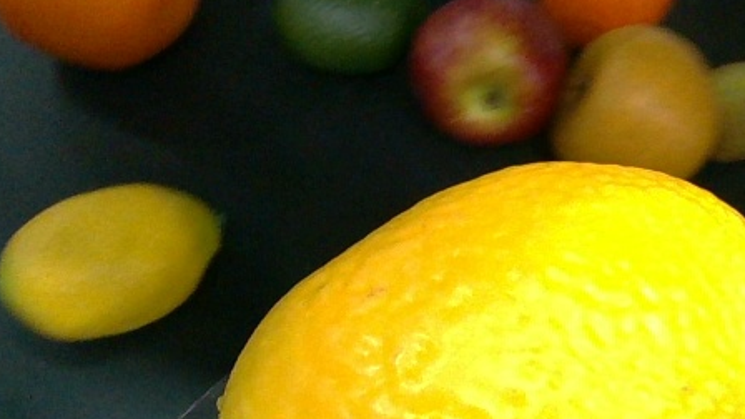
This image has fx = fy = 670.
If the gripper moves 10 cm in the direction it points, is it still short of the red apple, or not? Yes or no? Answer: Yes.
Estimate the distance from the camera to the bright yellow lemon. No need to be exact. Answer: Approx. 6 cm.
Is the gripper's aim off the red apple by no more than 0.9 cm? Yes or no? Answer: No.
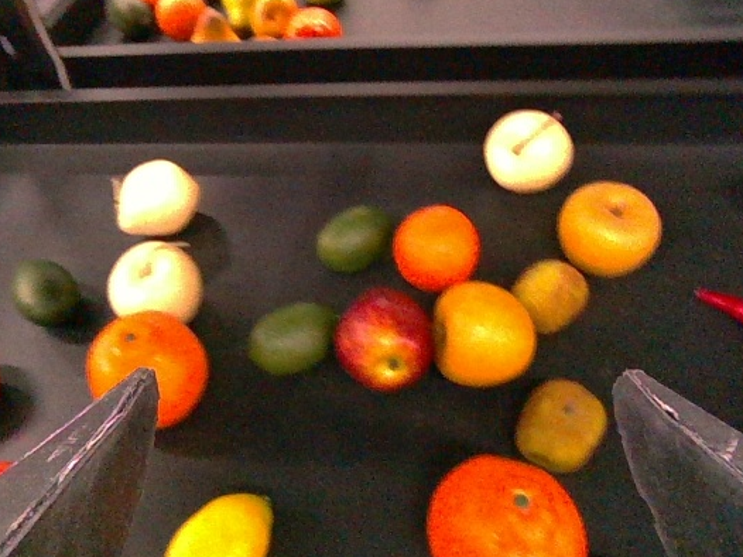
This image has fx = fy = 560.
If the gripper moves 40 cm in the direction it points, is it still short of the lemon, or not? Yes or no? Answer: No.
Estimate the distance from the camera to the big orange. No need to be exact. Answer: Approx. 33 cm.
